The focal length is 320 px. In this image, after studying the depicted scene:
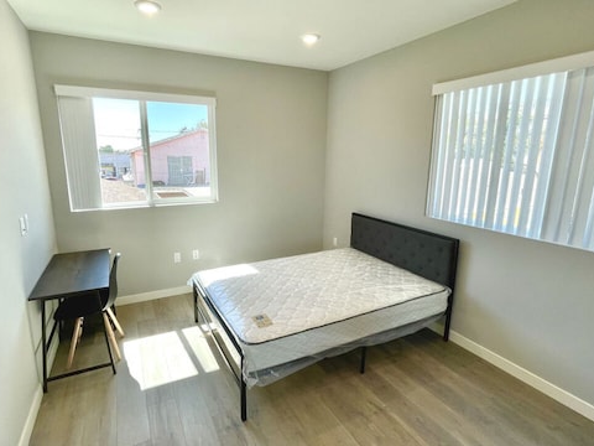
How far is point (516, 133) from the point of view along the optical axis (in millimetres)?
2266

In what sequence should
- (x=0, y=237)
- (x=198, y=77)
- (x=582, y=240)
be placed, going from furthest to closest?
(x=198, y=77), (x=582, y=240), (x=0, y=237)

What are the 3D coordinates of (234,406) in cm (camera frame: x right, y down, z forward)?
(-41, 119, 203)

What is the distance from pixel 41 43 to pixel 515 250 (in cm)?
413

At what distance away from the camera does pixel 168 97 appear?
3144 millimetres

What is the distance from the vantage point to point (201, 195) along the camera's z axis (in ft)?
11.9

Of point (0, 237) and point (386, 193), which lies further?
point (386, 193)

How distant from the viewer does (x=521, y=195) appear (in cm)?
227

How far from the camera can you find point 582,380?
2.06m

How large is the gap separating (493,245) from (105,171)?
11.6 feet

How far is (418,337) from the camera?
2912 millimetres

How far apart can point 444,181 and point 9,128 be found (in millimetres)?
3206

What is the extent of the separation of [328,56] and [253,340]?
2937 mm

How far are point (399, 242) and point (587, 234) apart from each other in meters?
1.36

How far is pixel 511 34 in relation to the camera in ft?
7.25

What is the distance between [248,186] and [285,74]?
4.58 ft

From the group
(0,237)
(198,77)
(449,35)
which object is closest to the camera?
(0,237)

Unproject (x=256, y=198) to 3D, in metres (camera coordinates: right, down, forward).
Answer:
(-0.50, -0.30, 3.89)

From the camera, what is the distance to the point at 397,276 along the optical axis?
113 inches

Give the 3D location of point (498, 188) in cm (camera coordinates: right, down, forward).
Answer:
(150, -25, 241)

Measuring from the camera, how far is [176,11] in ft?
7.37

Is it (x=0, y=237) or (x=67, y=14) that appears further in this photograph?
(x=67, y=14)

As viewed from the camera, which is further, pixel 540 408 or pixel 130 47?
pixel 130 47
